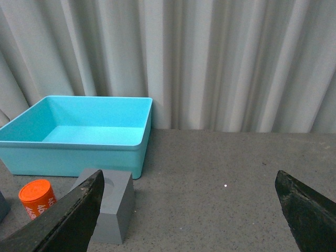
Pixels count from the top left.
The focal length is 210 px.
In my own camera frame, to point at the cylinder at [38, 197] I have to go down.
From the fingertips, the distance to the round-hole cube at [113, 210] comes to 24.3 centimeters.
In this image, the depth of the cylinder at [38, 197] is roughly 32.2 centimeters.
